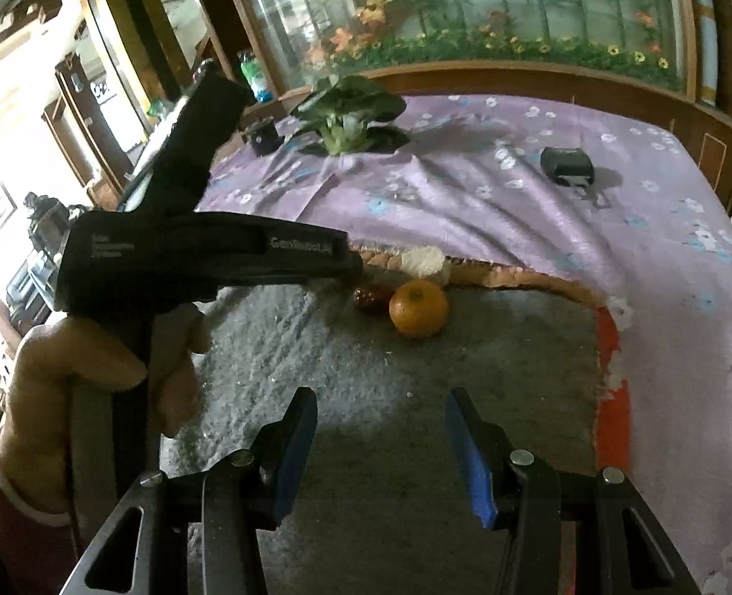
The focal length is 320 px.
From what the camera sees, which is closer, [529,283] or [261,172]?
[529,283]

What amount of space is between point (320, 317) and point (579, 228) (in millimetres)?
211

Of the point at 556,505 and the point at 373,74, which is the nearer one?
the point at 556,505

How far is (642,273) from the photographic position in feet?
0.550

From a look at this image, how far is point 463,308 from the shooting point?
0.189 m

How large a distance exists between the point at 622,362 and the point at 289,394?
193 millimetres

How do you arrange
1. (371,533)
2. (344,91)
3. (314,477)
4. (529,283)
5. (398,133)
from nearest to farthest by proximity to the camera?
(371,533) < (314,477) < (529,283) < (344,91) < (398,133)

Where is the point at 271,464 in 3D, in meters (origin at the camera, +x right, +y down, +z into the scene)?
(-0.026, 0.044, 0.075)

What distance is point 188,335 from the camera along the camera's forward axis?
0.126 meters

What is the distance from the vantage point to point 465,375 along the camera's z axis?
0.528ft

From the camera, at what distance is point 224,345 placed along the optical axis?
22.7cm

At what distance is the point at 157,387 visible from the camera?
0.359 feet

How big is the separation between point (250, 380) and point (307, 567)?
0.406 ft

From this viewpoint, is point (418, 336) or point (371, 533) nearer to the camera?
point (371, 533)

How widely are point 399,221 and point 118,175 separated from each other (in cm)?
400.2

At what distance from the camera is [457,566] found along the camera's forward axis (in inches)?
3.85

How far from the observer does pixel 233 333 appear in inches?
9.16

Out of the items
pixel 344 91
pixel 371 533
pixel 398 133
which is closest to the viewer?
pixel 371 533

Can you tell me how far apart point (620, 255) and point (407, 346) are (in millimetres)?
178

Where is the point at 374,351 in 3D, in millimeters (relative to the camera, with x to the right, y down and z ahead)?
(5, 32, 189)

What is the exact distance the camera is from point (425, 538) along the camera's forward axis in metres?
0.112

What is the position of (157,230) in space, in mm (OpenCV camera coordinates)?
(-67, -22, 86)

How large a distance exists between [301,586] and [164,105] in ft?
7.544
